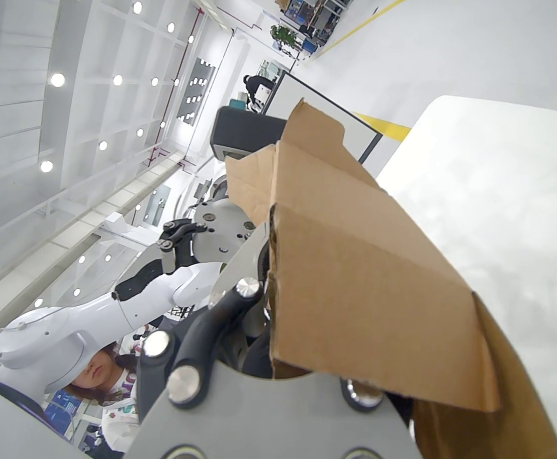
> Range to point (171, 363), in m?
0.07
> how much farther is point (101, 76) compared to point (103, 14)
(Unit: m)
0.56
> Depth estimate for point (239, 311), please. (Unit: m)
0.08
